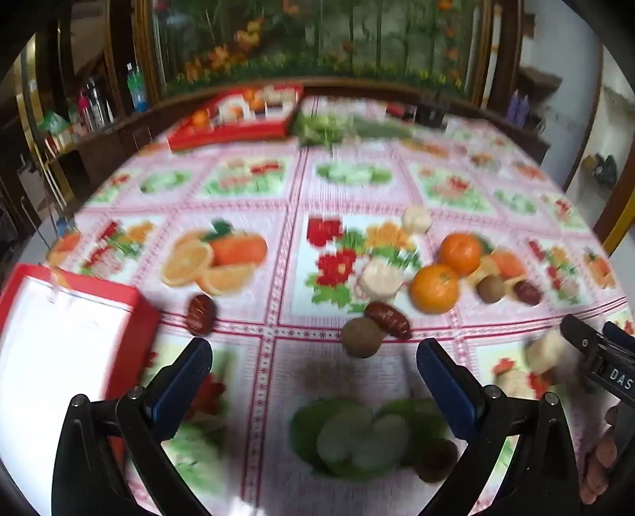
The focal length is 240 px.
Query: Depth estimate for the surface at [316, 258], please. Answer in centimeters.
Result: 17.1 centimeters
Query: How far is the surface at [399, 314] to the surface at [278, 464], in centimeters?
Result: 10.2 centimeters
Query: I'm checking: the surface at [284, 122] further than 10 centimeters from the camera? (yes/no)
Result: yes
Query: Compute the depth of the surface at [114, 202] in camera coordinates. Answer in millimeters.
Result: 227 millimeters
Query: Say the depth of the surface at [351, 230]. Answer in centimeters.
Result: 19.0 centimeters
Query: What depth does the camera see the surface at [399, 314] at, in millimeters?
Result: 129 millimeters
